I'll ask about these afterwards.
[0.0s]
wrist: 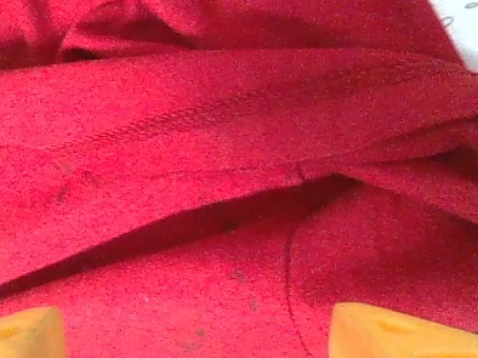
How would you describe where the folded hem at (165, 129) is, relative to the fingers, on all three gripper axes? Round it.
Left 1 cm, up 1 cm and forward 8 cm.

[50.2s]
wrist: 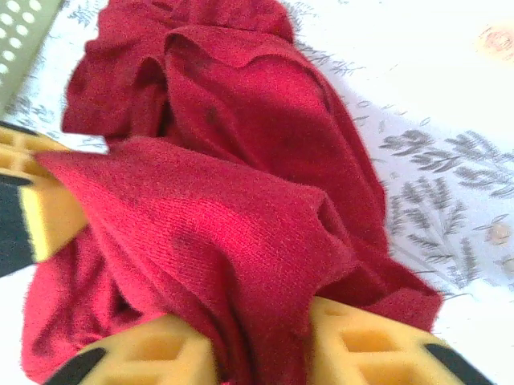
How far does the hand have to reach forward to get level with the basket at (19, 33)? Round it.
29 cm.

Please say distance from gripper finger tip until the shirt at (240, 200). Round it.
4 cm.

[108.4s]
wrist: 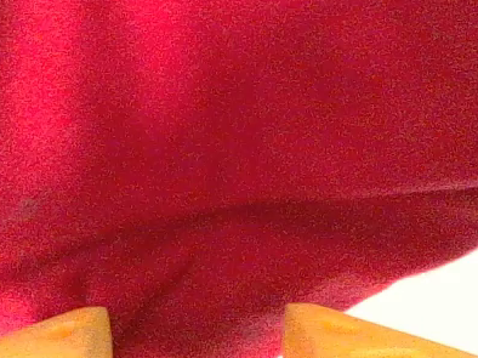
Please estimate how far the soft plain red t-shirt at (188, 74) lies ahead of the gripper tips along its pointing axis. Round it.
2 cm.

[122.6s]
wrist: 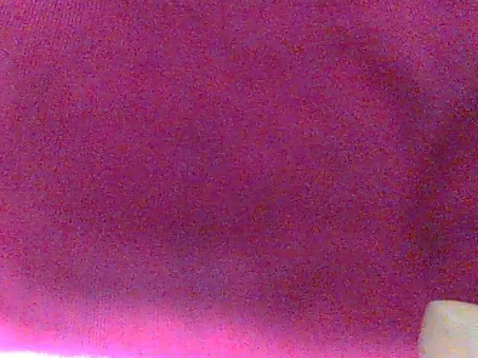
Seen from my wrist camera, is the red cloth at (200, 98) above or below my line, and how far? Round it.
Up 3 cm.

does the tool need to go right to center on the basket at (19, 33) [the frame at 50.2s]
No.

